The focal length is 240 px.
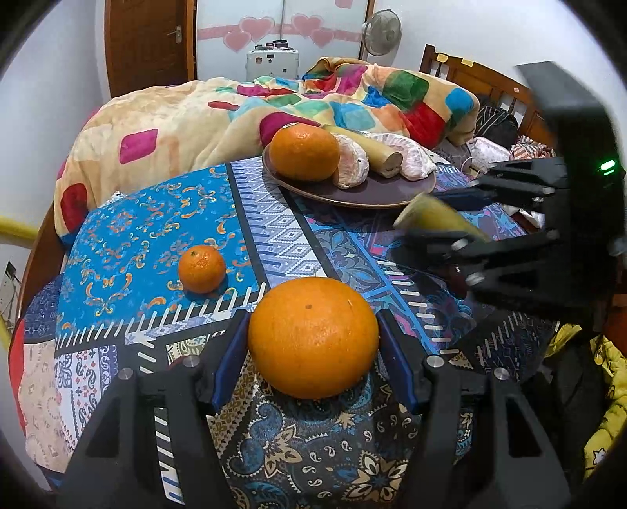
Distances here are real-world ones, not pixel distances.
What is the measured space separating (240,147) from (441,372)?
44.1 centimetres

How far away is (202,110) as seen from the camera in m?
0.434

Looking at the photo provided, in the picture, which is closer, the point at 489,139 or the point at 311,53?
the point at 489,139

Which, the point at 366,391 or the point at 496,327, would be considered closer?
the point at 366,391

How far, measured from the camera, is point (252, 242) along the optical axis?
185 millimetres

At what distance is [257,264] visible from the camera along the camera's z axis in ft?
0.562

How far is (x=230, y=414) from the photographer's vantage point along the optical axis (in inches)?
3.98

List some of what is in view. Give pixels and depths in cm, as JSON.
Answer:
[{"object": "large orange", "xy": [313, 336], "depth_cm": 9.0}, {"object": "small mandarin", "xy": [202, 268], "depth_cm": 13.8}, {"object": "colourful blanket", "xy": [195, 114], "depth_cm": 42.2}, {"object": "patterned cloth", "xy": [274, 219], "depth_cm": 20.5}]

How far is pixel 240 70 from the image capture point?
4.752 feet

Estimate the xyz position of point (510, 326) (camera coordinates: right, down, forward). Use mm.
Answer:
(157, 60, 138)

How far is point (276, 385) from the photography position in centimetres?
9.2

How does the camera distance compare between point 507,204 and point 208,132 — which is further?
point 208,132

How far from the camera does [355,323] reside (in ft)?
0.318

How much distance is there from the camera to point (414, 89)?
56.7 cm

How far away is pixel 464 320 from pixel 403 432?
0.092 metres

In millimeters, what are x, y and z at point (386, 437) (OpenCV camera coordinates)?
(38, 98, 95)

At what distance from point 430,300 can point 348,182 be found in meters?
0.133

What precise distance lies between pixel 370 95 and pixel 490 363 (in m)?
0.830
